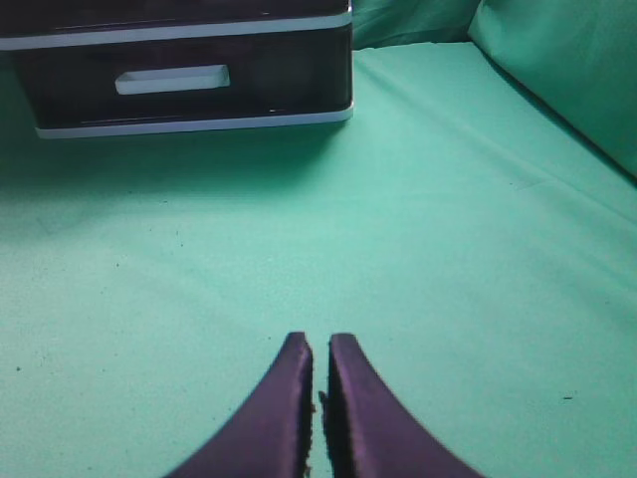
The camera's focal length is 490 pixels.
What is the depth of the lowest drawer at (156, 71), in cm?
46.6
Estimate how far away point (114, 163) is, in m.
0.457
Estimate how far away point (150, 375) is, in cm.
27.3
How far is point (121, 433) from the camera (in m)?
0.247
